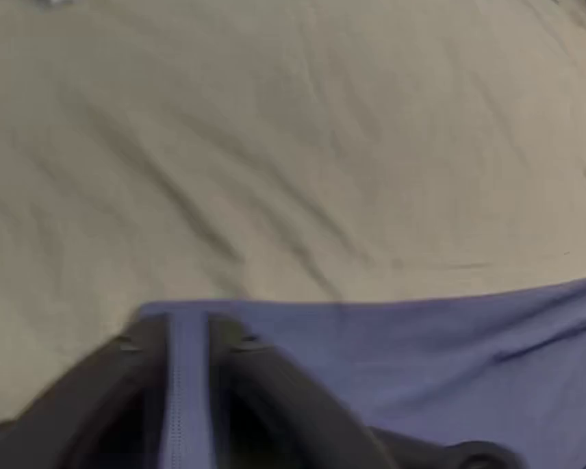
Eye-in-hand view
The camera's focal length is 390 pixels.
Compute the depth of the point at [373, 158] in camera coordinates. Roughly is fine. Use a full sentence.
The point at [373, 158] appears at a camera distance of 0.26 m.
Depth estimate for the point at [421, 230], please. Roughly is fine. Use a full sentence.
From the lens, the point at [421, 230] is about 0.24 m away.
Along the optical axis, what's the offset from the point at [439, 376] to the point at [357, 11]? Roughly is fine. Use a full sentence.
Seen from the camera, the point at [357, 11] lies further off than the point at [439, 376] by about 0.18 m.
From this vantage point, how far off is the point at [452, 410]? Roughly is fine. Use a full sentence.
The estimated depth of the point at [452, 410] from the camera is 0.18 m.
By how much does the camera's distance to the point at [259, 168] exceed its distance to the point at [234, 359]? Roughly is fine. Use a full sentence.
How much farther the point at [259, 168] is than the point at [234, 359] from the camera: 0.15 m.
